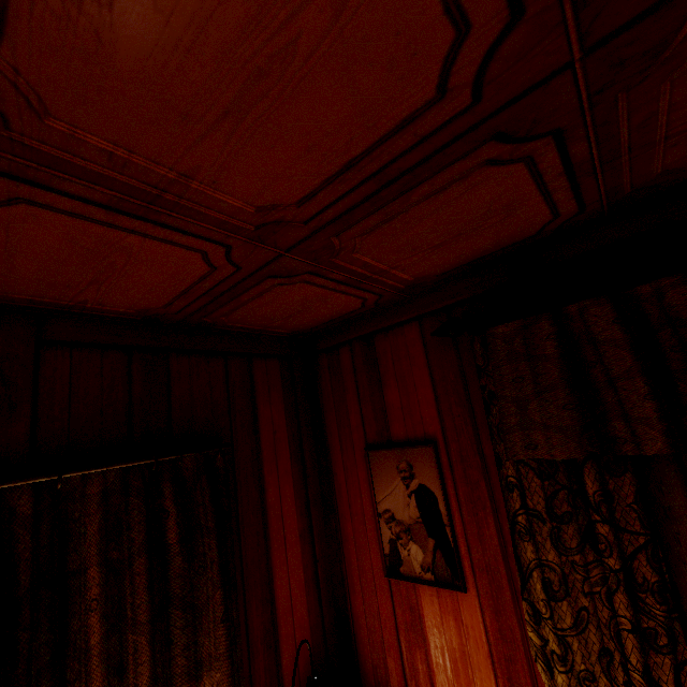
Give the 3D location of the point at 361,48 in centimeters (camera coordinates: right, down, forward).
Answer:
(3, -47, 55)

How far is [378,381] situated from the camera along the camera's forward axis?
6.12ft

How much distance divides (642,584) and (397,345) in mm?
1214

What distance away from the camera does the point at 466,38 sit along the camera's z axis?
0.56 metres

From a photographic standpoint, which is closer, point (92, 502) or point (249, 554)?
point (92, 502)

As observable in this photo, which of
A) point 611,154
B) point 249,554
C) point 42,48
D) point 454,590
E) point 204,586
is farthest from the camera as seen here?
point 249,554

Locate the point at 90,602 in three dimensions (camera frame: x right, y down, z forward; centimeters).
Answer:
(-81, 83, 111)

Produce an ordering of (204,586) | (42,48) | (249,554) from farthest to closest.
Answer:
(249,554), (204,586), (42,48)

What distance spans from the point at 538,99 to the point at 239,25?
1.91 ft

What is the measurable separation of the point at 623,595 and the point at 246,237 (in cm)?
155

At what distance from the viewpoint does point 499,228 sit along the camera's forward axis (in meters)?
1.20

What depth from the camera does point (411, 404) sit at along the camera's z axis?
172 cm

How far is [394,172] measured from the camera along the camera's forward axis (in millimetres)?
843

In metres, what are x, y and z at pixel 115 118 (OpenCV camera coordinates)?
(-0.40, -0.39, 0.60)

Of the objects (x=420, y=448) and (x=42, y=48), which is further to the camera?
(x=420, y=448)

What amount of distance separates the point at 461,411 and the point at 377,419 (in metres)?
0.47

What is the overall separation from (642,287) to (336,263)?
0.96m

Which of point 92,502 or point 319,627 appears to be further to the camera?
point 319,627

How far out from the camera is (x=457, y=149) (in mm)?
802

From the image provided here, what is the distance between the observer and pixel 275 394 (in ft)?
6.61

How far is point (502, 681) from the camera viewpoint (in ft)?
4.50

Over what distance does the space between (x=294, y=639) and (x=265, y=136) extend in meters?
2.15

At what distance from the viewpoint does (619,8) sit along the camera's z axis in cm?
55
